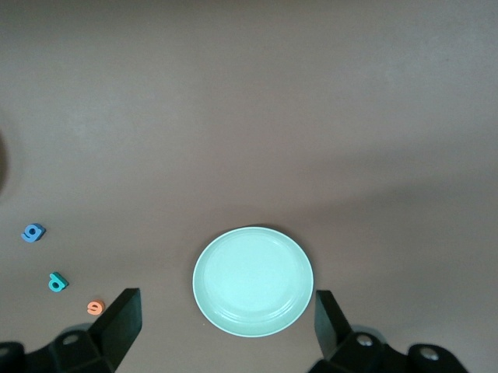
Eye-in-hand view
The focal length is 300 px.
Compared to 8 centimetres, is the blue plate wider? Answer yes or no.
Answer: Yes.
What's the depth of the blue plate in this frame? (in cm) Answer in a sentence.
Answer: The range from the camera to the blue plate is 51.7 centimetres.
